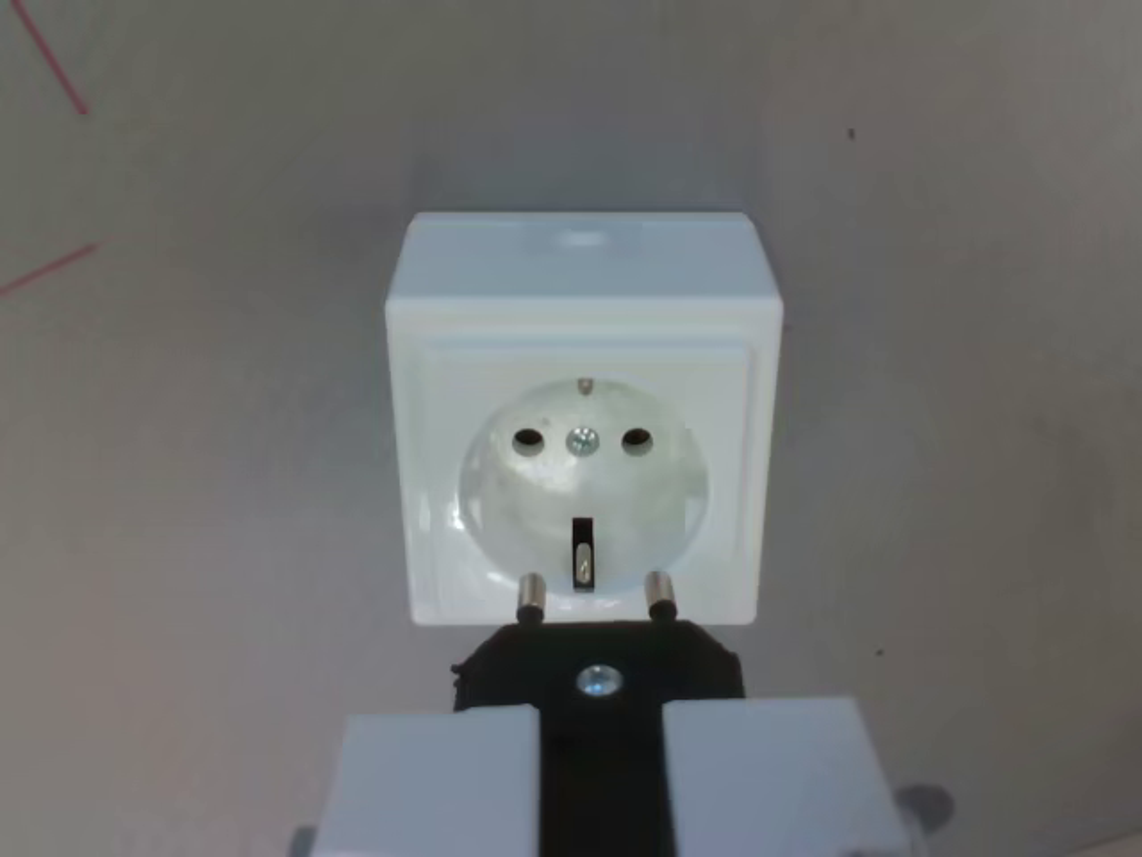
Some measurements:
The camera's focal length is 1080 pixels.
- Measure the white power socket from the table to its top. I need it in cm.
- 5.1 cm
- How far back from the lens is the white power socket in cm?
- 17.9 cm
